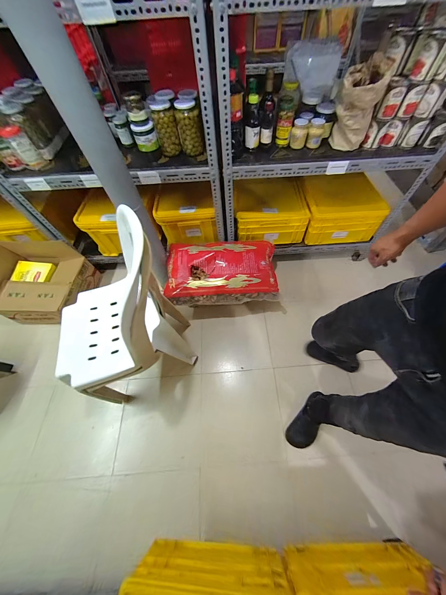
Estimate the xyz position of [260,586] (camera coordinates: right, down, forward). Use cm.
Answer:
(10.2, 72.8, 59.7)

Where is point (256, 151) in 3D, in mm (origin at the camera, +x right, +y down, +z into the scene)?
(155, -653, 882)

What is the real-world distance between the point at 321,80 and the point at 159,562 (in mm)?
1794

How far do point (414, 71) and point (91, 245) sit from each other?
1.843 metres

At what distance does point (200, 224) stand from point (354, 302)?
89.5 centimetres

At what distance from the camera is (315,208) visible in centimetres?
113.6

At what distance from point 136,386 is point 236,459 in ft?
1.989

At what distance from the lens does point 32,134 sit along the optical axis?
35.39 inches

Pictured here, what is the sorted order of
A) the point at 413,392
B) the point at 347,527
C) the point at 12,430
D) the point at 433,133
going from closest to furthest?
the point at 413,392 → the point at 433,133 → the point at 347,527 → the point at 12,430

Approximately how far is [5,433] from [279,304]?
154.9 cm

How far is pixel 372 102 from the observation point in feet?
2.220

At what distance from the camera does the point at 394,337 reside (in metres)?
0.463

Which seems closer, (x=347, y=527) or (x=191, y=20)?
(x=191, y=20)

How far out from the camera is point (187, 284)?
1.106 metres

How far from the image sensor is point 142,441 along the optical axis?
1089mm

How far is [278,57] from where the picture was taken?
1.625 metres

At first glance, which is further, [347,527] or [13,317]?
[13,317]

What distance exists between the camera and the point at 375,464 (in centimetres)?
99.8

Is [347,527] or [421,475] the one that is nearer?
[347,527]

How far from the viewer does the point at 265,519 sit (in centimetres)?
89.9

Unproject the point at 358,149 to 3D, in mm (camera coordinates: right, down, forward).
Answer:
(602, -658, 854)

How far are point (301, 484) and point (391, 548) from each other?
33.3 centimetres

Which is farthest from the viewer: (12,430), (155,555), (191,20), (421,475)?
(12,430)
